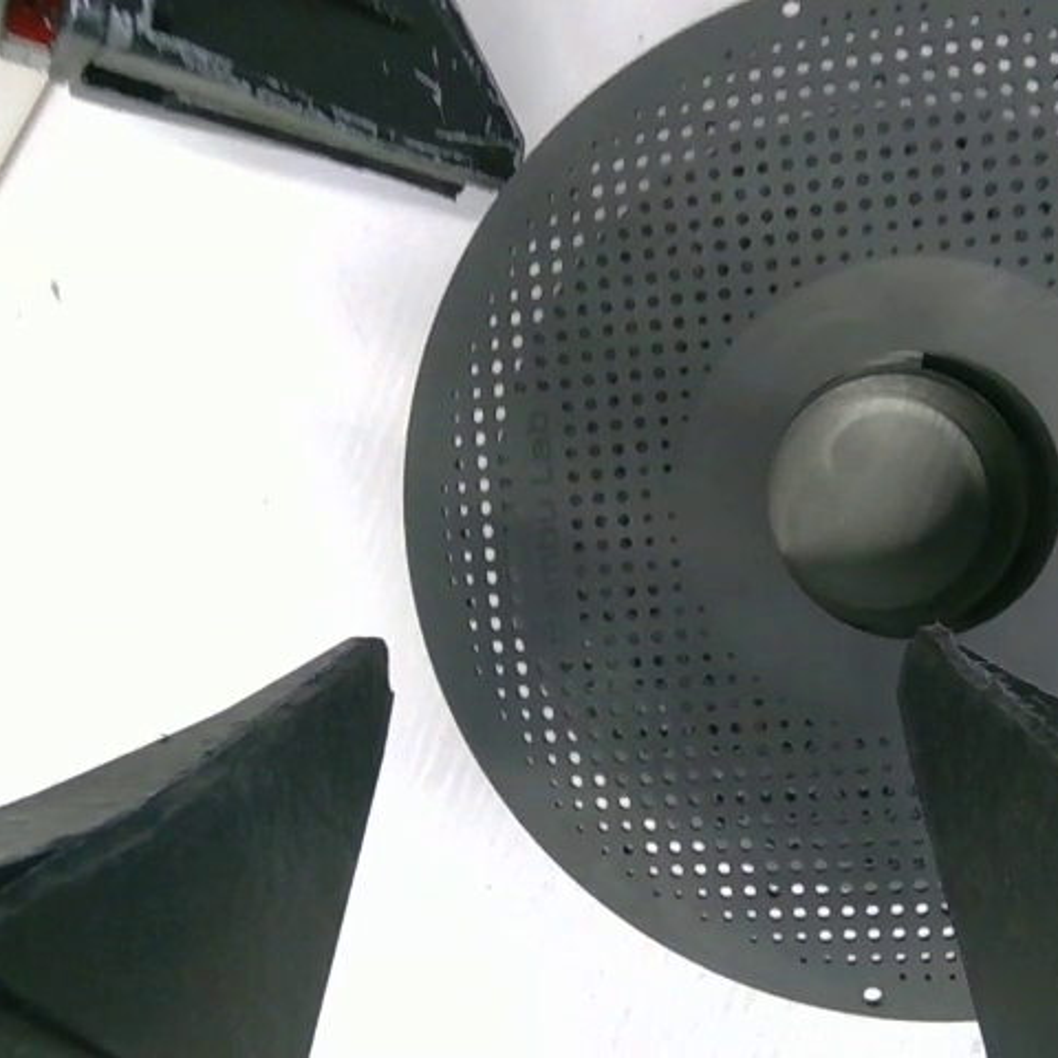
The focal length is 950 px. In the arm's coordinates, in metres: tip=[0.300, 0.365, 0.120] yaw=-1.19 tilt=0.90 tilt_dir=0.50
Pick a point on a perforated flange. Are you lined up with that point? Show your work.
Perforated flange: pixel (860, 181)
Where the gripper would land if lowered straight down: (661, 621)
Gap right in the picture ≈ 0.038 m
Gap up in the picture ≈ 0.084 m
Picture right, in the arm's axes = (cos(yaw), sin(yaw)) = (cos(-1.19), sin(-1.19)) = (0.372, -0.928)
Picture up, in the arm's axes = (-sin(yaw), cos(yaw)) = (0.928, 0.372)
Move = gap right × picture right + gap up × picture up = 0.038 × (0.372, -0.928) + 0.084 × (0.928, 0.372) = (0.092, -0.004) m
Target = tip + move = (0.300, 0.365) + (0.092, -0.004) = (0.392, 0.361) m
Distance to move = √(0.092² + (-0.004)²) = 0.092 m
Lined up (within 0.02 m)? 0.092 ≥ 0.02, so no
